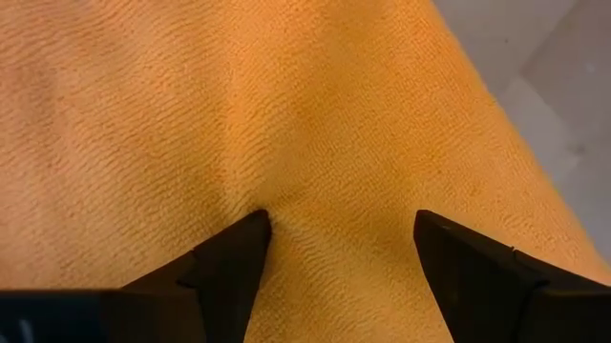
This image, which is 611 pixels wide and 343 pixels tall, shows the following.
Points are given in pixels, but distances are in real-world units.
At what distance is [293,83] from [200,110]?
0.105 ft

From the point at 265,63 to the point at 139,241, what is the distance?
71mm

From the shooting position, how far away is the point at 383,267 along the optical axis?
0.360 feet

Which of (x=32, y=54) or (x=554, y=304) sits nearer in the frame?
(x=554, y=304)

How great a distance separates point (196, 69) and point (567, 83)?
0.14 metres

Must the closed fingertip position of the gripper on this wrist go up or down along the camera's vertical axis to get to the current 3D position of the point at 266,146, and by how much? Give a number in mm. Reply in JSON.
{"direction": "up", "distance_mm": 28}

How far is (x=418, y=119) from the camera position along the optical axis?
0.366ft

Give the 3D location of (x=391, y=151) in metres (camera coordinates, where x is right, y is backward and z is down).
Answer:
(0.030, -0.111, -0.009)

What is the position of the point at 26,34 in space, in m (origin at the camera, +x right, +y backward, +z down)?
(-0.085, -0.093, -0.042)

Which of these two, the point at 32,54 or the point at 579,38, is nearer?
the point at 32,54

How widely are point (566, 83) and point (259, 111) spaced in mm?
116

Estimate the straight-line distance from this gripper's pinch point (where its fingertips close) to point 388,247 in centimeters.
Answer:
2.0

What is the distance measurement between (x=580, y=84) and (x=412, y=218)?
0.08 m

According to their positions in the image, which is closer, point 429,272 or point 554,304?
point 554,304

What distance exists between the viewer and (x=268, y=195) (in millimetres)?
103

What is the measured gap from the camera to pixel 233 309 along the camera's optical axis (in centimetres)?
7.8

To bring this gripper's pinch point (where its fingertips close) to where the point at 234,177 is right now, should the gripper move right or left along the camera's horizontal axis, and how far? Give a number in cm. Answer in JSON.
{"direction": "left", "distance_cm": 3.4}

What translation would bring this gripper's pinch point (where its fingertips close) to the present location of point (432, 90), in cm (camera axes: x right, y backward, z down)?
(3.5, -0.2, -4.9)

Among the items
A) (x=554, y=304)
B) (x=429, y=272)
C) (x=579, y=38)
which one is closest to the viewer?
(x=554, y=304)

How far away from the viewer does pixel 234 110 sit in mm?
103

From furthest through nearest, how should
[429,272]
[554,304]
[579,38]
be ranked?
[579,38] → [429,272] → [554,304]

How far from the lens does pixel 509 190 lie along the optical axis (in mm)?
113

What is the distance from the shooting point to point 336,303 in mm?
106

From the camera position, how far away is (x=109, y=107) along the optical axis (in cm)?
9.7

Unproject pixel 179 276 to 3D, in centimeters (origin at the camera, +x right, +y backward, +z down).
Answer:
(-2.6, -6.2, 2.1)

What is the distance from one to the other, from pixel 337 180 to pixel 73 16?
9.9 cm

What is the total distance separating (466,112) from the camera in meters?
0.11
